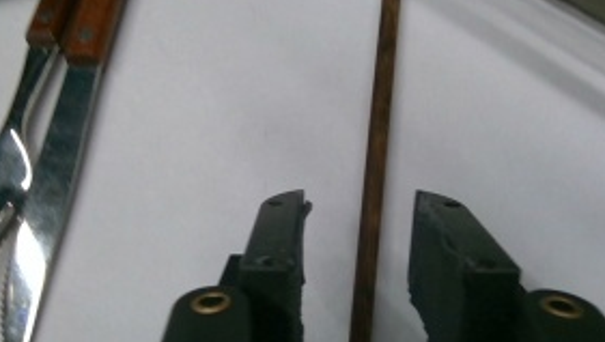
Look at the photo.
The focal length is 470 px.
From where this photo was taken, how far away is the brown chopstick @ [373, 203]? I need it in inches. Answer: About 5.6 inches
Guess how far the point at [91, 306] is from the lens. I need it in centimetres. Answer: About 13.7 centimetres
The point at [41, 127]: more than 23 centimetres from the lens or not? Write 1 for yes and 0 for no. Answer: 0
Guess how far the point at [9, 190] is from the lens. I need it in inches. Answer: About 6.1 inches
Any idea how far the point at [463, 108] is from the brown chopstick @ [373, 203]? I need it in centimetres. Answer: About 4.6 centimetres
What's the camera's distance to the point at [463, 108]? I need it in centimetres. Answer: About 15.4 centimetres
